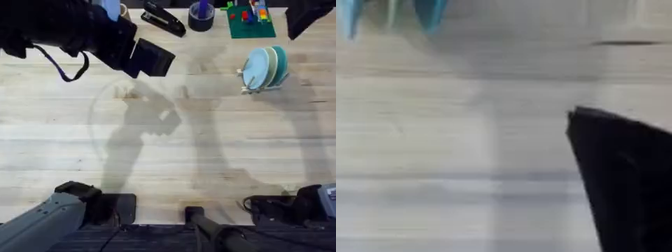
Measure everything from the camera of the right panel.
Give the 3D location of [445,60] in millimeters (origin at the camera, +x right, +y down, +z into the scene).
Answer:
(-45, -51, 432)

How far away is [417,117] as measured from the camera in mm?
447

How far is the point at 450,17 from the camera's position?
41.9cm

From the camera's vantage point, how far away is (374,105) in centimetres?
43.6

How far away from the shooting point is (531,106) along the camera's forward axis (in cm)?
46.0

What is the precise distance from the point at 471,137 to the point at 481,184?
4.4cm

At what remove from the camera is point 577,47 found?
446mm

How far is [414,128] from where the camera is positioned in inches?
17.73

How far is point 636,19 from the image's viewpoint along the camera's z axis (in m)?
0.445

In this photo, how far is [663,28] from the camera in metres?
0.452

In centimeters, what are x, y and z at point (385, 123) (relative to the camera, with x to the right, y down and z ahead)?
(-9.4, -0.2, 44.4)

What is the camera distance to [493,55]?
43.7 cm

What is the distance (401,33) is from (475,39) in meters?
0.056

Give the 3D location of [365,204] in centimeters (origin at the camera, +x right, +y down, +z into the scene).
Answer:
(-11.6, 6.6, 47.0)
